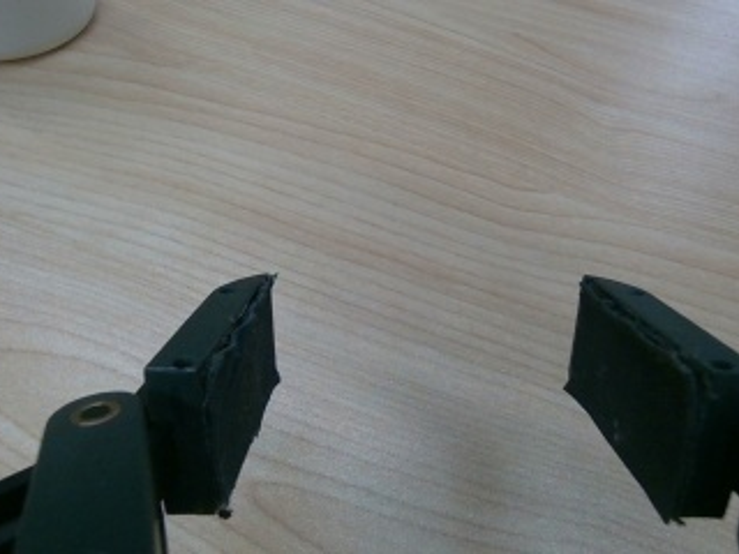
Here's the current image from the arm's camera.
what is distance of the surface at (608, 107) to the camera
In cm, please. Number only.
20.9
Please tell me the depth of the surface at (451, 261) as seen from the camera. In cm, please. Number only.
16.2
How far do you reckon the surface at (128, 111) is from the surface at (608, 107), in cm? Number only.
19.4
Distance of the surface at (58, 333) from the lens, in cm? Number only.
14.1
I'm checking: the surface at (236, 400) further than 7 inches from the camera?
no
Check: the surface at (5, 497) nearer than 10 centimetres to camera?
yes
